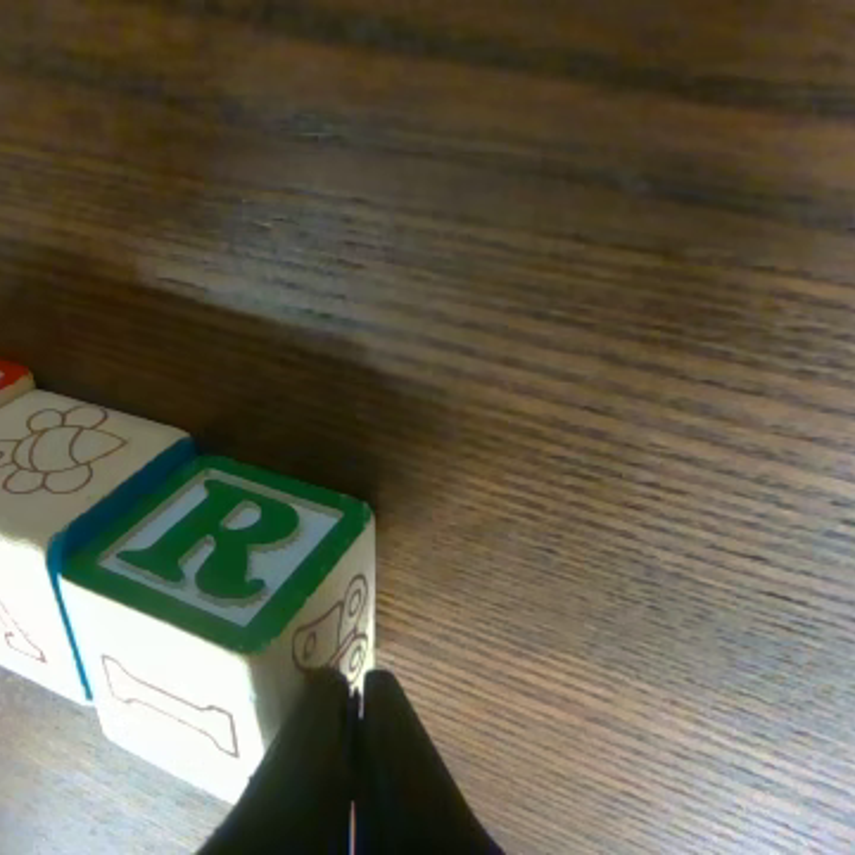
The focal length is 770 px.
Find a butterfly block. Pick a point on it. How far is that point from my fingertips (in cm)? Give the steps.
Where the fingertips would meet: at (347, 707), depth: about 9.5 cm
Butterfly block: at (217, 590), depth: about 8.7 cm
Forward = object depth - fingertip depth = 8.7 - 9.5 = -0.8 cm
Right of the fingertips: about -1.5 cm
Down from the fingertips: about -1.6 cm
Total distance = sqrt(forward^2 + right^2 + down^2) = sqrt((-0.8)^2 + (-1.5)^2 + (-1.6)^2) = 2.3 cm
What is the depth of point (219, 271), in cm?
9.8
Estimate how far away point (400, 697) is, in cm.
8.4
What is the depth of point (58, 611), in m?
0.093
